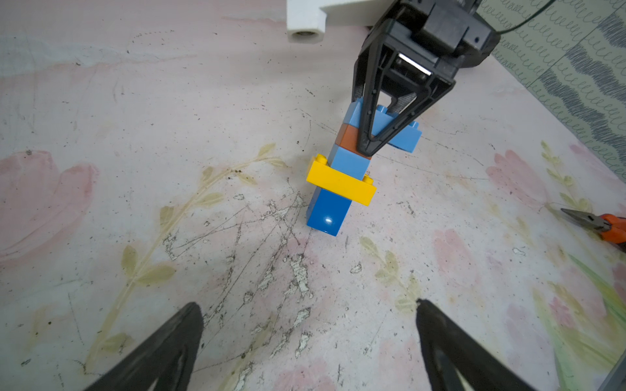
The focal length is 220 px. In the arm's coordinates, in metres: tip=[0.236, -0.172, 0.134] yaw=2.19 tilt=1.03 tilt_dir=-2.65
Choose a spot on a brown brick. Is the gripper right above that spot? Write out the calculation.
Brown brick: pixel (349, 132)
Spot straight below the gripper: (282, 323)
Offset right in the picture ≈ 0.042 m
Offset up in the picture ≈ 0.136 m
Picture right, in the arm's axes = (cos(yaw), sin(yaw)) = (cos(2.19), sin(2.19)) = (-0.580, 0.814)
Picture up, in the arm's axes = (-sin(yaw), cos(yaw)) = (-0.814, -0.580)
Move = offset right * picture right + offset up * picture up = 0.042 * (-0.580, 0.814) + 0.136 * (-0.814, -0.580) = (-0.135, -0.045) m
Goal = tip + move = (0.236, -0.172) + (-0.135, -0.045) = (0.101, -0.217) m
Length of the move = sqrt((-0.135)^2 + (-0.045)^2) = 0.142 m
Lined up (within 0.02 m)? 0.142 >= 0.02, so no
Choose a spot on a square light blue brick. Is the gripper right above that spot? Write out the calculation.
Square light blue brick: pixel (346, 162)
Spot straight below the gripper: (282, 323)
Offset right in the picture ≈ 0.044 m
Offset up in the picture ≈ 0.119 m
Picture right, in the arm's axes = (cos(yaw), sin(yaw)) = (cos(2.19), sin(2.19)) = (-0.580, 0.814)
Picture up, in the arm's axes = (-sin(yaw), cos(yaw)) = (-0.814, -0.580)
Move = offset right * picture right + offset up * picture up = 0.044 * (-0.580, 0.814) + 0.119 * (-0.814, -0.580) = (-0.122, -0.033) m
Goal = tip + move = (0.236, -0.172) + (-0.122, -0.033) = (0.114, -0.205) m
Length of the move = sqrt((-0.122)^2 + (-0.033)^2) = 0.126 m
Lined up (within 0.02 m)? 0.126 >= 0.02, so no
